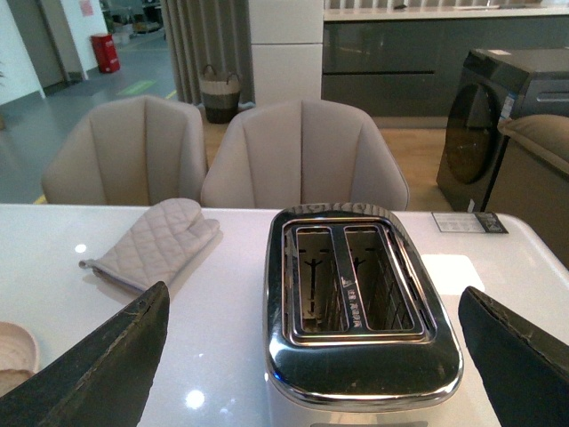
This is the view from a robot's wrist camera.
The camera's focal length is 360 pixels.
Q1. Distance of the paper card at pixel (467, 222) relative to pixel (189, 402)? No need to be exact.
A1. Around 619 mm.

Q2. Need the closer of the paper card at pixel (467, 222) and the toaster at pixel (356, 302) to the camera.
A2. The toaster.

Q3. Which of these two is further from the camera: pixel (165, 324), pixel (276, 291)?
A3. Pixel (276, 291).

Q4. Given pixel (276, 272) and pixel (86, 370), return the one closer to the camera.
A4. Pixel (86, 370).

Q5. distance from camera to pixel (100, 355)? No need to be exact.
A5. Around 70 mm.

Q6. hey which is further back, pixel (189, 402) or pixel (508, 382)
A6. Pixel (189, 402).

